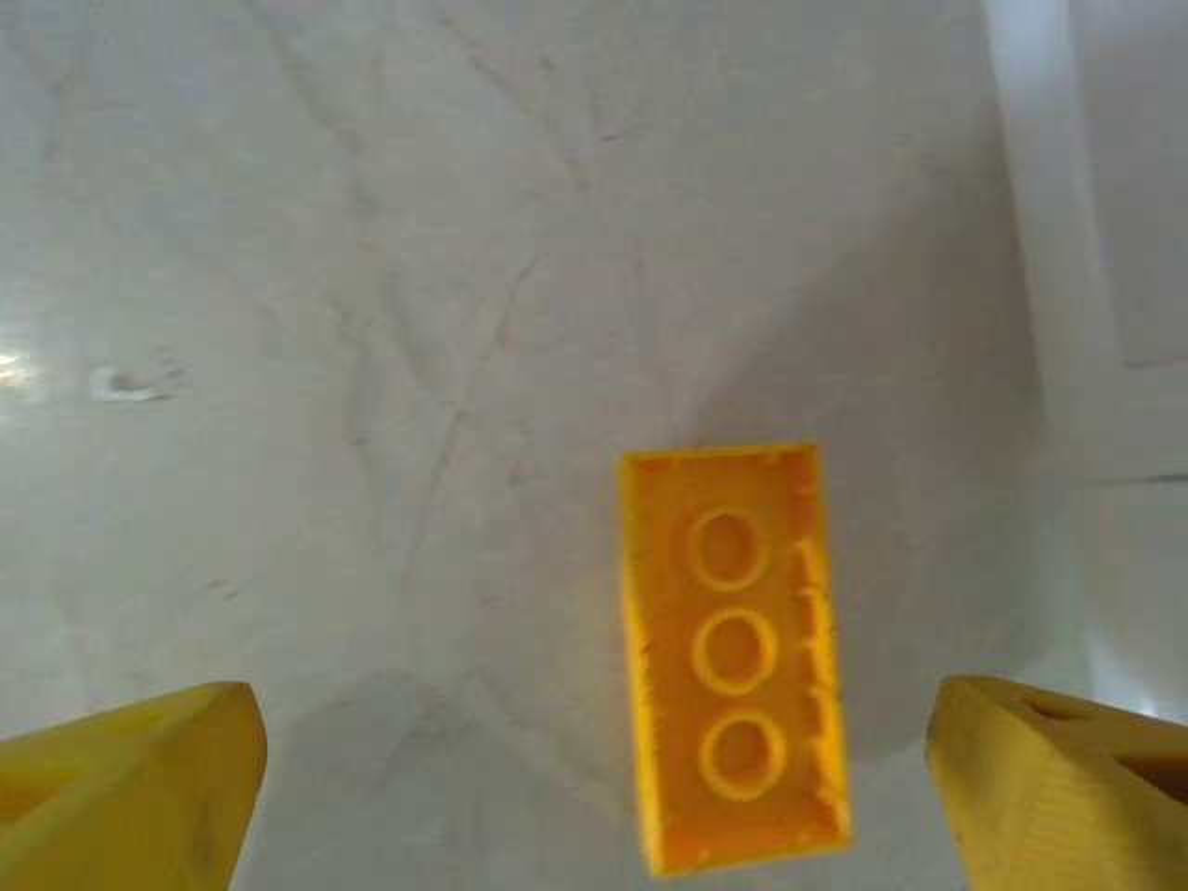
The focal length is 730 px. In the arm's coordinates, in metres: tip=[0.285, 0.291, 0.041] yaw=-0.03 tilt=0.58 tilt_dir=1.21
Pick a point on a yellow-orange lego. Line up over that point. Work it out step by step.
Yellow-orange lego: at (732, 650)
Where the gripper would land: (560, 675)
Offset right in the picture ≈ 0.025 m
Offset up in the picture ≈ 0.006 m
Picture right, in the arm's axes = (cos(yaw), sin(yaw)) = (cos(-0.03), sin(-0.03)) = (1.000, -0.030)
Picture up, in the arm's axes = (-sin(yaw), cos(yaw)) = (0.030, 1.000)
Move = offset right · picture right + offset up · picture up = 0.025 · (1.000, -0.030) + 0.006 · (0.030, 1.000) = (0.025, 0.005) m
New position = tip + move = (0.285, 0.291) + (0.025, 0.005) = (0.310, 0.296) m
Length of the move = √(0.025² + 0.005²) = 0.025 m
Lined up to begin with (within 0.02 m)? 0.025 ≥ 0.02, so no
